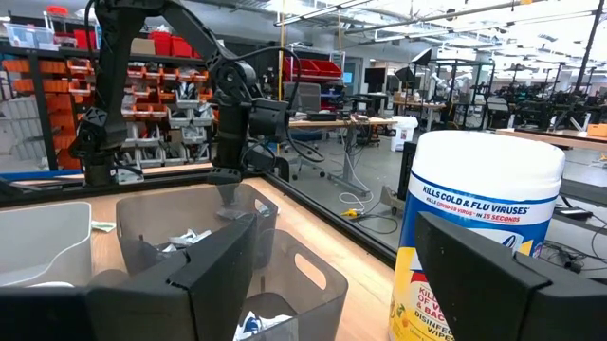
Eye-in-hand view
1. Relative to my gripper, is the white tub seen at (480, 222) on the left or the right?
right
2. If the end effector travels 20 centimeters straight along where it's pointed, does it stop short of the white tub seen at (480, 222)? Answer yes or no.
No
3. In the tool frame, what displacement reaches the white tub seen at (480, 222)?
11.4 centimeters to the right / 5.4 centimeters down / 9.4 centimeters forward
